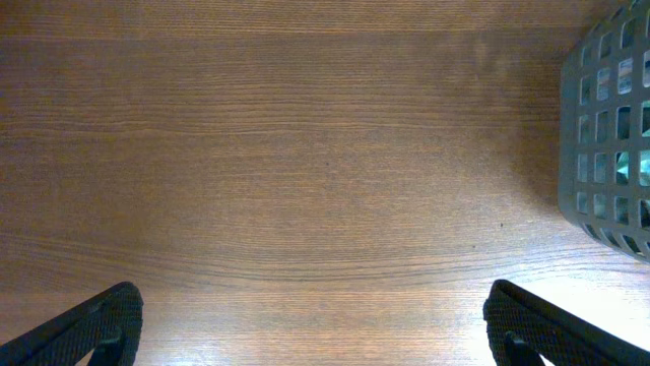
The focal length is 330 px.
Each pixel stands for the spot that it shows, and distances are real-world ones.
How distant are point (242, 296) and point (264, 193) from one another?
11.7cm

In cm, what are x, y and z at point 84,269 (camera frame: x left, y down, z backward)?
(27.1, 9.6, -36.6)

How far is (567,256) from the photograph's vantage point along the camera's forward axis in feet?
1.17

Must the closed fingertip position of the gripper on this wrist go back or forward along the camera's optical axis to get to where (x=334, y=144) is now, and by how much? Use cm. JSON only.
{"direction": "forward", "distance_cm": 26.1}

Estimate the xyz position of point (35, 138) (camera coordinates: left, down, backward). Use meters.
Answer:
(0.323, -0.050, -0.362)

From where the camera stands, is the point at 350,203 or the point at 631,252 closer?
the point at 631,252

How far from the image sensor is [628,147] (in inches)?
9.89

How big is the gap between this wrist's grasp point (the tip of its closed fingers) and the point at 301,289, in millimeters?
281

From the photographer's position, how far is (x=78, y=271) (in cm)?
36.6

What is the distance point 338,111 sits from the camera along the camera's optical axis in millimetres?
355

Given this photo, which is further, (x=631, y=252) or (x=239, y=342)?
(x=239, y=342)

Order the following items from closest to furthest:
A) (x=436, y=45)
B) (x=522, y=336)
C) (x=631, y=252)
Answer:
(x=522, y=336) < (x=631, y=252) < (x=436, y=45)

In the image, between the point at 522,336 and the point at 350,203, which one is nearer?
the point at 522,336

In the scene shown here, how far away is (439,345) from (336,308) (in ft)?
0.40

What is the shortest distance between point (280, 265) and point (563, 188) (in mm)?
311

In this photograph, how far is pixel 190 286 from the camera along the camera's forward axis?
365 millimetres

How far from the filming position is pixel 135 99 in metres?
0.36

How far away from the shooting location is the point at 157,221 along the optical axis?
1.189ft

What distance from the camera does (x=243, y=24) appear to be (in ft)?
1.16

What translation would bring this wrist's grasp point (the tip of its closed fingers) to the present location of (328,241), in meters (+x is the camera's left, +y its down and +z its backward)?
(-0.003, 0.029, -0.265)

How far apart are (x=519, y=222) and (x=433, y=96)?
0.543 feet

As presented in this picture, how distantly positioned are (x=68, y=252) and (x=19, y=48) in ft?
0.76

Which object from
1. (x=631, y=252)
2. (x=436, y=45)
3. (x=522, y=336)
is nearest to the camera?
(x=522, y=336)

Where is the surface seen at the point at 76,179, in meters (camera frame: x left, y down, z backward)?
(0.277, -0.005, -0.363)

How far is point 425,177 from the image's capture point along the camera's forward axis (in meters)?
0.36

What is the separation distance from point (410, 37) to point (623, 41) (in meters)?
0.18

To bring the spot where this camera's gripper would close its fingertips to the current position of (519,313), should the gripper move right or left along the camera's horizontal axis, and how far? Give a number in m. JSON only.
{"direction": "right", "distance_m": 0.048}
